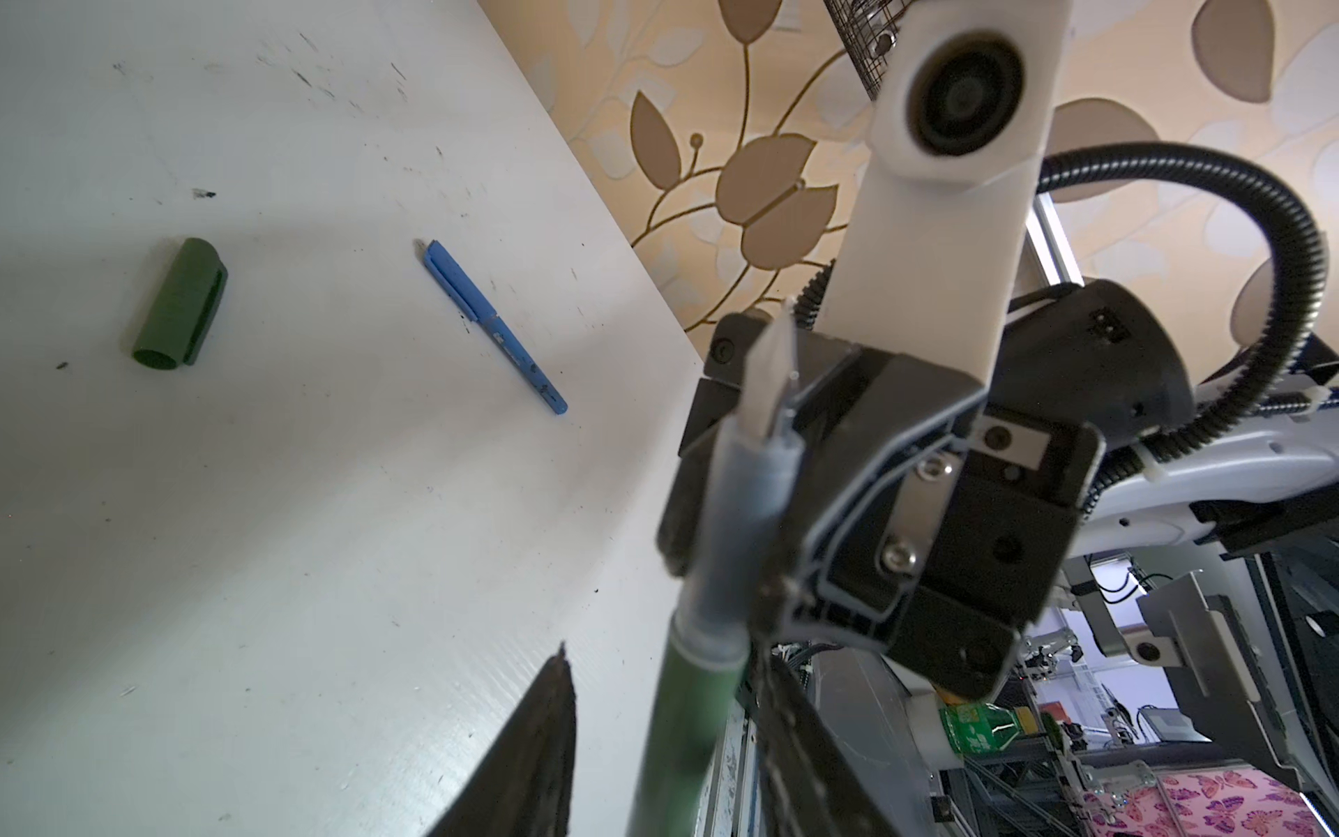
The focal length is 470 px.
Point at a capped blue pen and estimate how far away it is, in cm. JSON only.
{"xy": [492, 326], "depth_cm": 32.8}
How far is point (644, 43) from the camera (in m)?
0.572
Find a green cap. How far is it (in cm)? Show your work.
Location: (180, 304)
Opposite edges: (157, 369), (211, 244)
Size in pixels = √((211 − 157)² + (369 − 244)²) = 136 px
Actual size ≈ 5.7 cm
Depth = focal length × actual size ÷ size in pixels = 470 × 5.7 ÷ 136 = 19.7 cm
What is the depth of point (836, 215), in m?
0.599
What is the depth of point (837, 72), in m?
0.538
